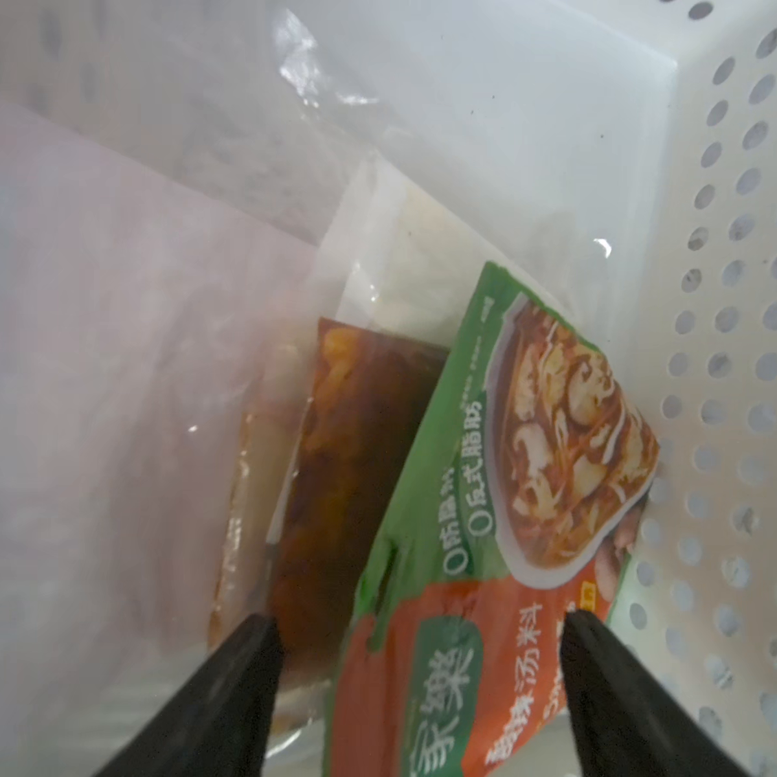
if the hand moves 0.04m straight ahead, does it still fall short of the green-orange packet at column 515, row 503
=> No
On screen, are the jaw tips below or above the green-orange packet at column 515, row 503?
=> Below
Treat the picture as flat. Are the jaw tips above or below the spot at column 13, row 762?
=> Above
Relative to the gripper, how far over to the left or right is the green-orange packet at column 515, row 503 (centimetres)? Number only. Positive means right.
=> +2.3
